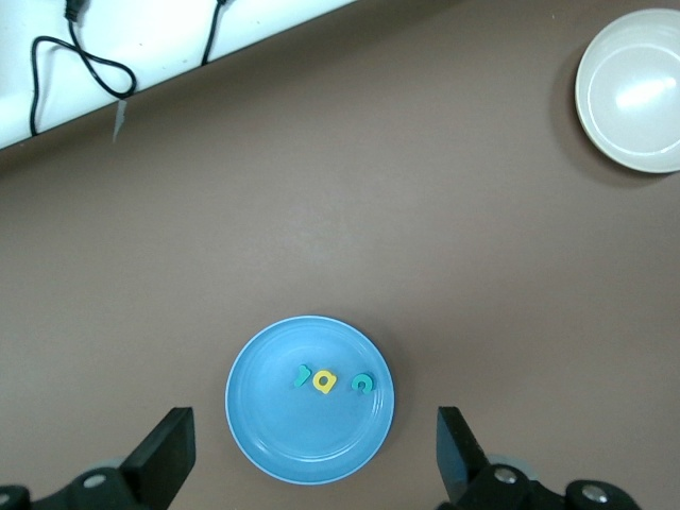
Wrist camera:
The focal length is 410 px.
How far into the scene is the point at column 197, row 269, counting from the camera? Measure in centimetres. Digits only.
51.1
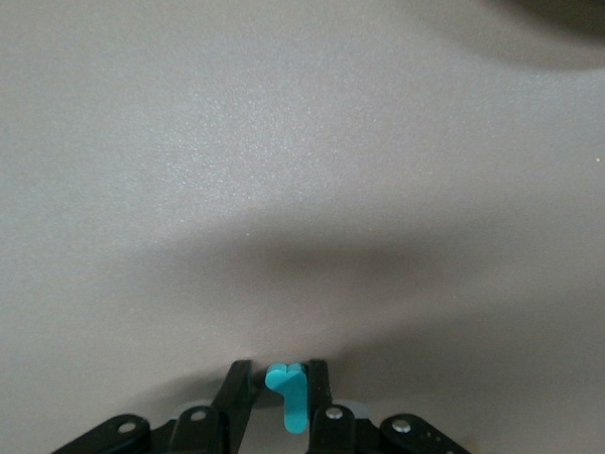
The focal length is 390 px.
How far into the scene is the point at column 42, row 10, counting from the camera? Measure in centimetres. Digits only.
14.8
